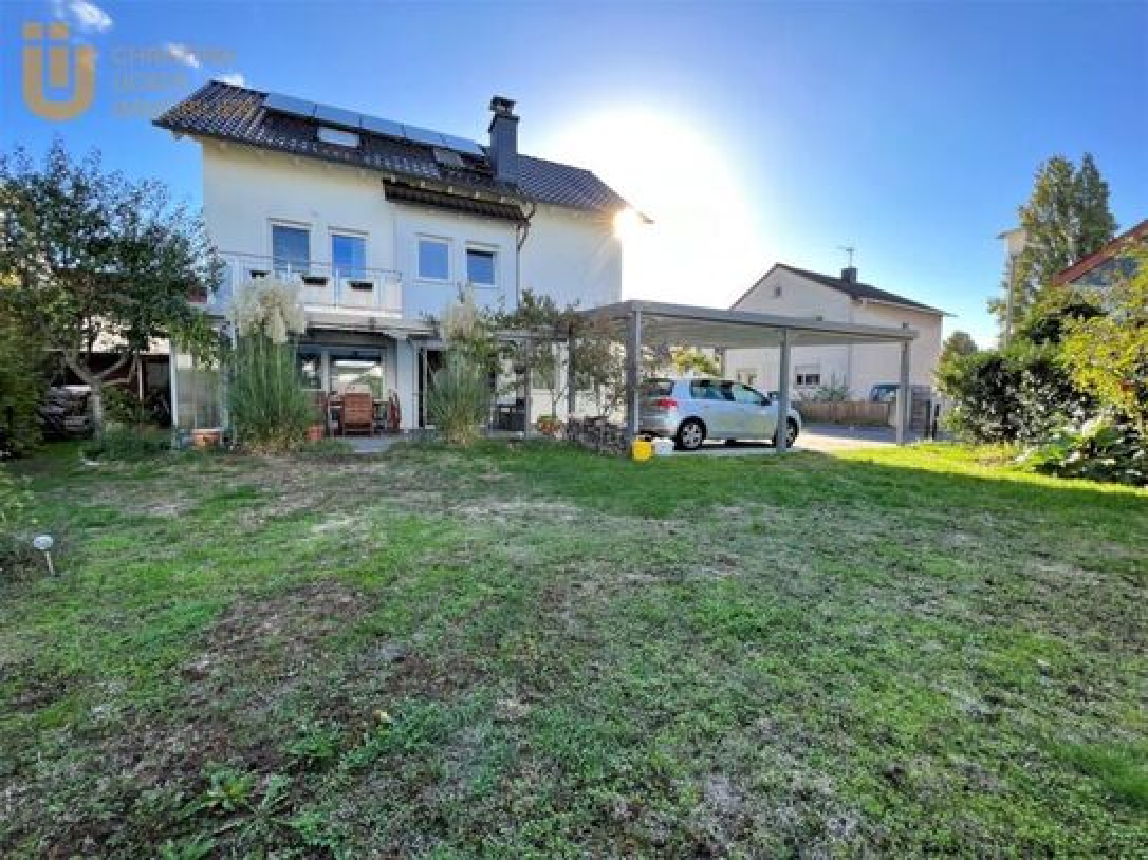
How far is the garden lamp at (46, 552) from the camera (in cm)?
346.7
